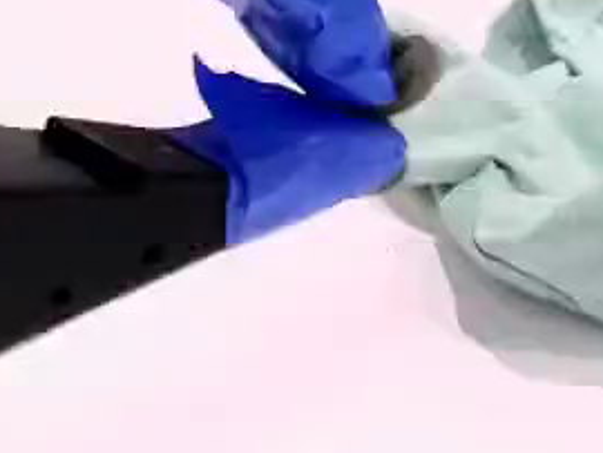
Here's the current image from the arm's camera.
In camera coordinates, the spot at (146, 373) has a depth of 0.202 m.
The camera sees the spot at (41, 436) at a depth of 0.193 m.
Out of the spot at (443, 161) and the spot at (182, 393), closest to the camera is the spot at (182, 393).
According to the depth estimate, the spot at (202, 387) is 0.192 m from the camera.
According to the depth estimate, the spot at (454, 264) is 0.208 m from the camera.
